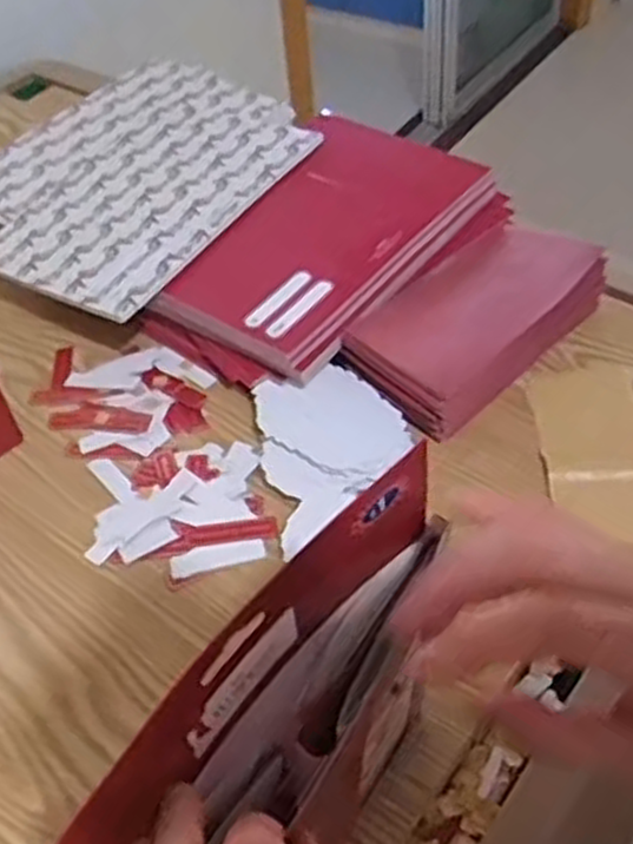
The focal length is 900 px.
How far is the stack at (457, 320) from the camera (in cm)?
63.6
